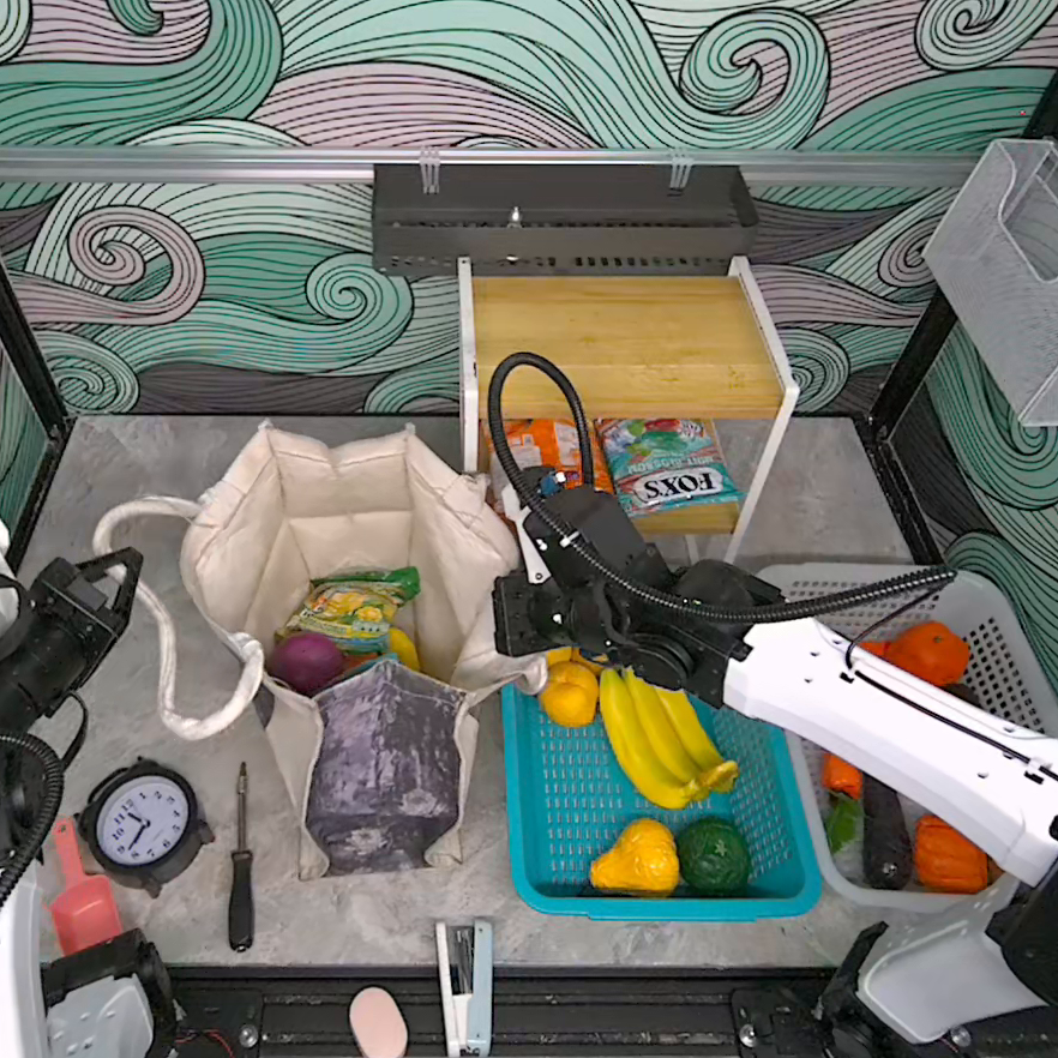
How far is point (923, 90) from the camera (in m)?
0.92
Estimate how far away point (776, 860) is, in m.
0.79
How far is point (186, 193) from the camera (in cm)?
101.8
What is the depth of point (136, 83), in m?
0.92
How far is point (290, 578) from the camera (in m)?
0.99
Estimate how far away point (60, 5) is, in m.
0.85
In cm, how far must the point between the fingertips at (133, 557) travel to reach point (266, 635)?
25.1
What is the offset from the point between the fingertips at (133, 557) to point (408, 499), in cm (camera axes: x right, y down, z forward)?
21.5, -4.4, 16.1
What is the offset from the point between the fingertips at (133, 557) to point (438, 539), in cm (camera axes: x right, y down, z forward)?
24.5, -0.7, 13.8
